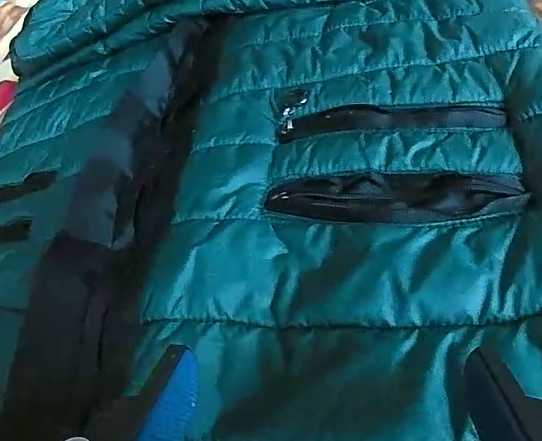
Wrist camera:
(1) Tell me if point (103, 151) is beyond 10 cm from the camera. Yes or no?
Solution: yes
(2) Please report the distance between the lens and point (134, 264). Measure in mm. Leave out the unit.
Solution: 204
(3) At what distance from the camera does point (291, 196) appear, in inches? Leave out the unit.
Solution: 7.8
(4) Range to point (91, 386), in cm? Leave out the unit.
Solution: 17.5
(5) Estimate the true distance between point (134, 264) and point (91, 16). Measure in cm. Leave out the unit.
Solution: 23.2
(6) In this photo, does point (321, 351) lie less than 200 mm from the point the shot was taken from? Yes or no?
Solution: yes
